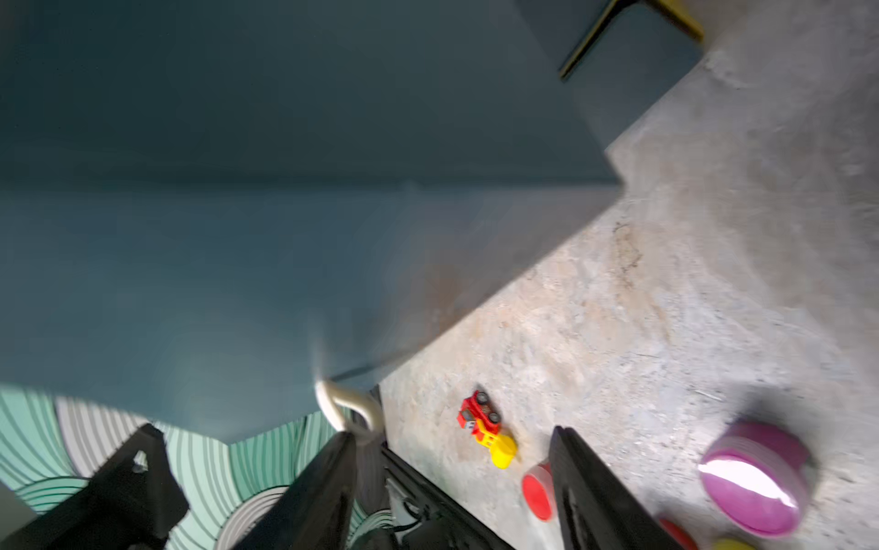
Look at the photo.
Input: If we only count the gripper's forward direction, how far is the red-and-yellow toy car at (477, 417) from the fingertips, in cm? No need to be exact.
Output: 16 cm
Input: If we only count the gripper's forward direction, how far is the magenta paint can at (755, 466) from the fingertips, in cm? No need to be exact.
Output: 2 cm
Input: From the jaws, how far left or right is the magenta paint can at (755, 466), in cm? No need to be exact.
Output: Right 13 cm
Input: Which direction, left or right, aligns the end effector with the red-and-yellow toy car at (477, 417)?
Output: Right
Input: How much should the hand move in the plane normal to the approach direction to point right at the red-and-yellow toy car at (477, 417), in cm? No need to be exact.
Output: Right 3 cm / down 17 cm
